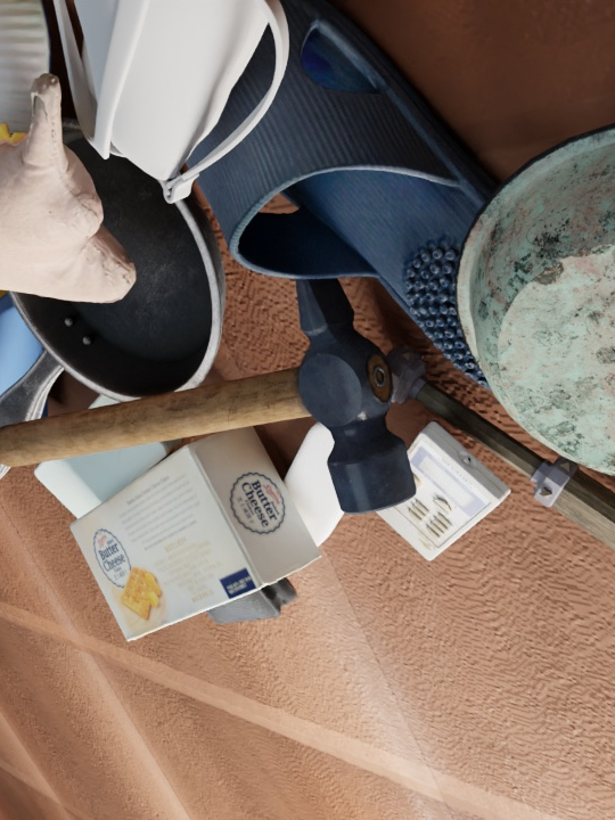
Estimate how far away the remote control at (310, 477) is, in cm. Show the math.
Opposite edges: (305, 435), (320, 545)
Physical size across the view ≈ 7.1 cm
Size in the image = sqrt((320 - 305)^2 + (545 - 435)^2) = 111 px
Focal length ≈ 1050 px
Distance = focal length * physical size / size in the image = 1050 * 7.1 / 111 = 67.2 cm
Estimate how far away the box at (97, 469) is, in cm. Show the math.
Opposite edges: (116, 401), (44, 486)
Physical size across the view ≈ 8.8 cm
Size in the image = sqrt((116 - 44)^2 + (486 - 401)^2) = 111 px
Distance = focal length * physical size / size in the image = 1050 * 8.8 / 111 = 83.2 cm
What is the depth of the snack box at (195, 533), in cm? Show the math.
Opposite edges: (97, 582), (286, 486)
Physical size across the view ≈ 15.2 cm
Size in the image = sqrt((286 - 97)^2 + (582 - 486)^2) = 212 px
Distance = focal length * physical size / size in the image = 1050 * 15.2 / 212 = 75.3 cm
